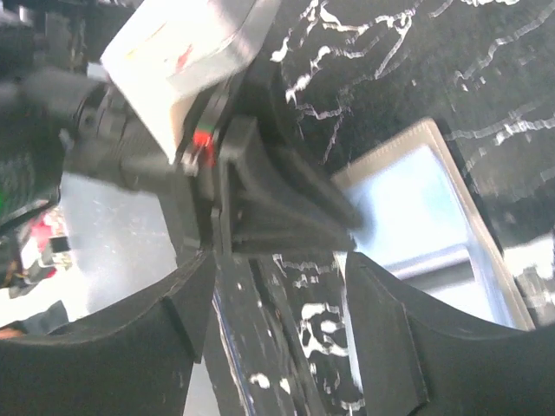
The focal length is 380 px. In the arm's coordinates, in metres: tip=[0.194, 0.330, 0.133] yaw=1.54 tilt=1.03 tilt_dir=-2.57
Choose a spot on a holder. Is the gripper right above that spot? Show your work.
Holder: pixel (427, 216)
Spot straight below the gripper: (396, 228)
Gap right in the picture ≈ 0.021 m
Gap up in the picture ≈ 0.009 m
Picture right, in the arm's axes = (cos(yaw), sin(yaw)) = (cos(1.54), sin(1.54)) = (0.031, 1.000)
Picture up, in the arm's axes = (-sin(yaw), cos(yaw)) = (-1.000, 0.031)
Move = gap right × picture right + gap up × picture up = 0.021 × (0.031, 1.000) + 0.009 × (-1.000, 0.031) = (-0.008, 0.021) m
New position = tip + move = (0.194, 0.330) + (-0.008, 0.021) = (0.186, 0.351) m
Distance to move = √((-0.008)² + 0.021²) = 0.022 m
Lined up (within 0.02 m)? 0.022 ≥ 0.02, so no
